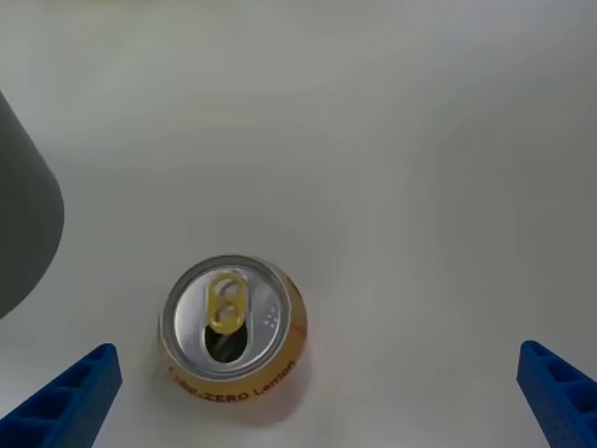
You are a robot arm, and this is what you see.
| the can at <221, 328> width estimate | 6.1 cm. |
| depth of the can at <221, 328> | 22.7 cm. |
